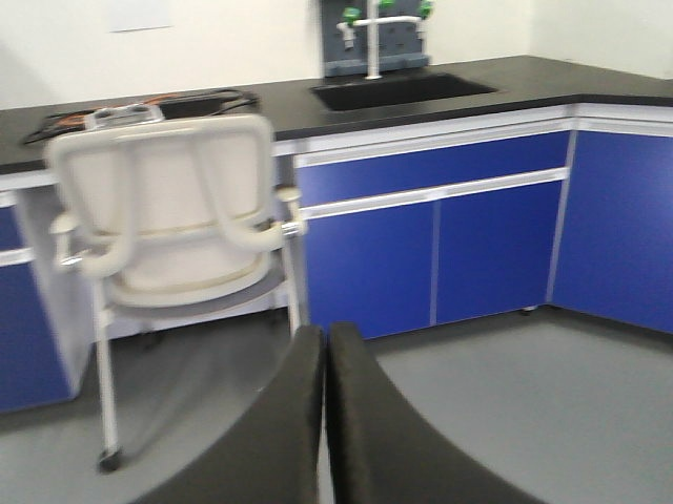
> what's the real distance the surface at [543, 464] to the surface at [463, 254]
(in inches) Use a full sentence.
The segment joining the surface at [543, 464] and the surface at [463, 254] has a length of 22.8 in.
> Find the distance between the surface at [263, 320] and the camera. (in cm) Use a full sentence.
In camera coordinates, the surface at [263, 320] has a depth of 186.4 cm.
